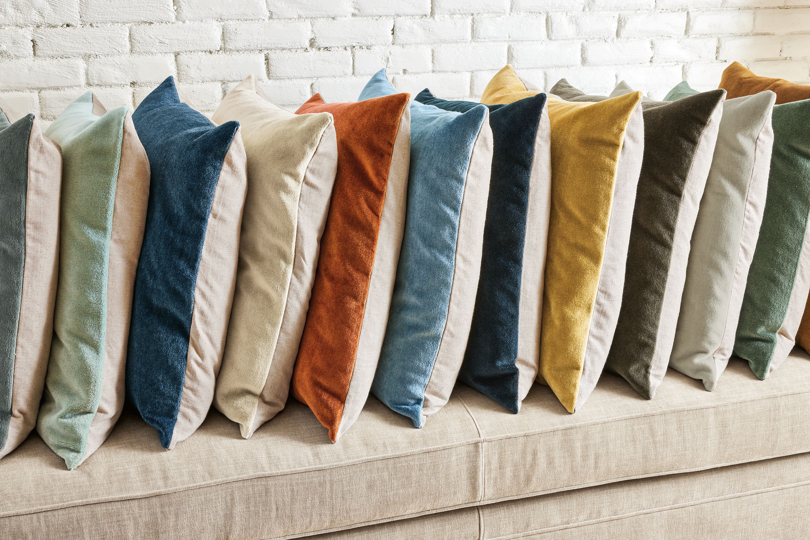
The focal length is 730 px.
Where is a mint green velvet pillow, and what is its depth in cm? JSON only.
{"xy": [91, 274], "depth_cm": 94.2}
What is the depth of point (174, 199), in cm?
96.0
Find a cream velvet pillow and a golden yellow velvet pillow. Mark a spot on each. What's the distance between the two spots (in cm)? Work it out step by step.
Cream velvet pillow: at (273, 250), depth ≈ 99.2 cm
Golden yellow velvet pillow: at (583, 231), depth ≈ 103.5 cm
Gap in the image plane ≈ 43.4 cm
Depth gap = 103.5 - 99.2 = 4.3 cm
Distance = √(gap in the image plane² + depth gap²) = √(43.4² + 4.3²) = 43.6 cm
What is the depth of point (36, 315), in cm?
94.5
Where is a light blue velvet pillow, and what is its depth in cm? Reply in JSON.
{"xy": [435, 257], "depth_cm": 100.1}
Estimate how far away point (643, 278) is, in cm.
107.8
